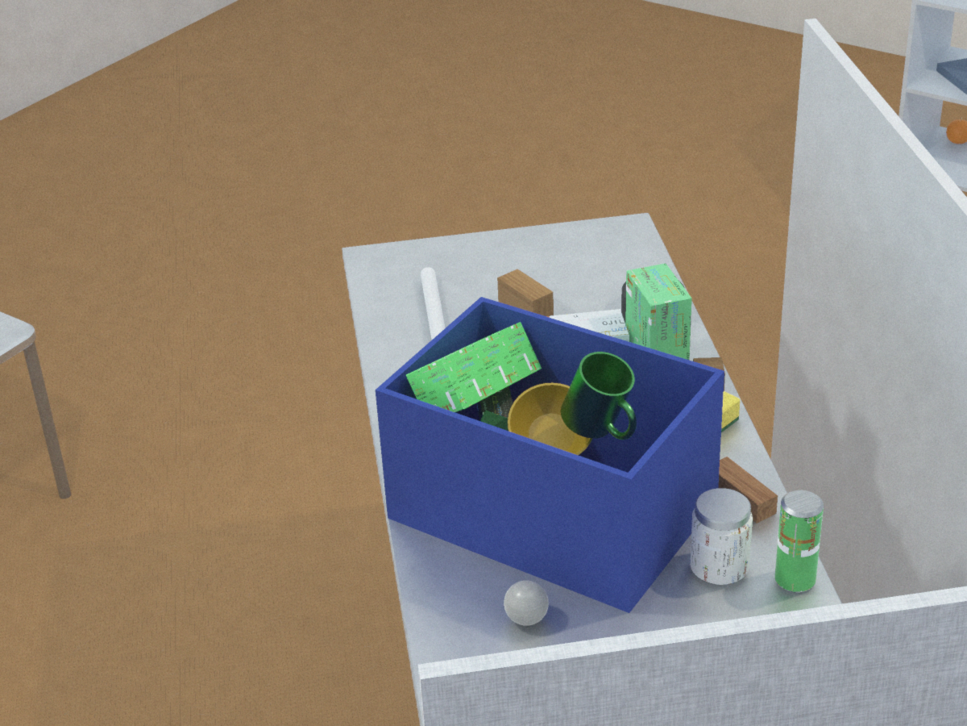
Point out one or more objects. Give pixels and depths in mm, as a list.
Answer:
- can (798,540): 2029 mm
- block (749,488): 2208 mm

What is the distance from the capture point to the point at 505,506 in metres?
2.091

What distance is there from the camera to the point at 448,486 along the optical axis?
83.99 inches

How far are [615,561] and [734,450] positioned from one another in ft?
1.254

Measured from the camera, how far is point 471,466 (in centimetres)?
208.8

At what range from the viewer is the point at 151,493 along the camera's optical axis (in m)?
3.747

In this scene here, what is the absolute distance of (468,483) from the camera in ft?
6.915

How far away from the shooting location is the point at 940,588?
8.062 feet

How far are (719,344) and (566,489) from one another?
87.13 inches

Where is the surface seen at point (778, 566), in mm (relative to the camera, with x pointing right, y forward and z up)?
(381, 2075, -262)

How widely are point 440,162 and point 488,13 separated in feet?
3.908

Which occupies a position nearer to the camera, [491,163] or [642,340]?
[642,340]

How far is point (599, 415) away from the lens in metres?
2.083

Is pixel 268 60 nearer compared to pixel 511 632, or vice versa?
pixel 511 632

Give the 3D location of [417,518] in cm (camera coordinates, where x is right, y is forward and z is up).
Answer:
(-9.1, 220.4, -21.3)

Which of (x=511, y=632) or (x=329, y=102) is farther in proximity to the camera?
(x=329, y=102)

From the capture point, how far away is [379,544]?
356.5 centimetres

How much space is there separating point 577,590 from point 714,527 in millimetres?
198
